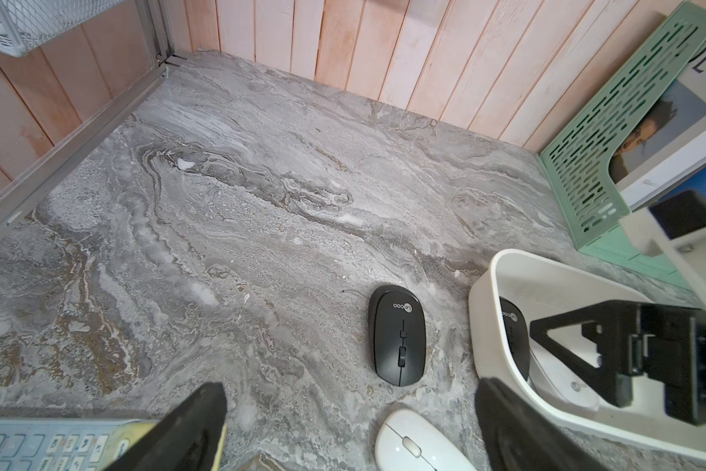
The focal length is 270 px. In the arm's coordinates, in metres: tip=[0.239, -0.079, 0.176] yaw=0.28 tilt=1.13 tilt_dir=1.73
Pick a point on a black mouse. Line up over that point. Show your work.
Black mouse: pixel (395, 312)
Where the gripper would land: (302, 426)
Offset right in the picture: about 0.082 m
Offset up in the picture: about 0.089 m
Picture right, in the arm's axes = (cos(yaw), sin(yaw)) = (cos(0.28), sin(0.28)) = (0.961, 0.276)
Picture up, in the arm's axes = (-sin(yaw), cos(yaw)) = (-0.276, 0.961)
Move = offset right * picture right + offset up * picture up = 0.082 * (0.961, 0.276) + 0.089 * (-0.276, 0.961) = (0.054, 0.108) m
Target = tip + move = (0.239, -0.079) + (0.054, 0.108) = (0.293, 0.029) m
Length of the move = sqrt(0.054^2 + 0.108^2) = 0.121 m
Lined up before moving (within 0.02 m)? 0.121 >= 0.02, so no
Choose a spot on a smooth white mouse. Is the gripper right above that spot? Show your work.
Smooth white mouse: pixel (411, 446)
Where the gripper would land: (302, 426)
Offset right in the picture: about 0.095 m
Offset up in the picture: about -0.014 m
Picture right, in the arm's axes = (cos(yaw), sin(yaw)) = (cos(0.28), sin(0.28)) = (0.961, 0.276)
Picture up, in the arm's axes = (-sin(yaw), cos(yaw)) = (-0.276, 0.961)
Move = offset right * picture right + offset up * picture up = 0.095 * (0.961, 0.276) + (-0.014) * (-0.276, 0.961) = (0.095, 0.013) m
Target = tip + move = (0.239, -0.079) + (0.095, 0.013) = (0.334, -0.066) m
Length of the move = sqrt(0.095^2 + 0.013^2) = 0.096 m
Lined up (within 0.02 m)? 0.096 >= 0.02, so no
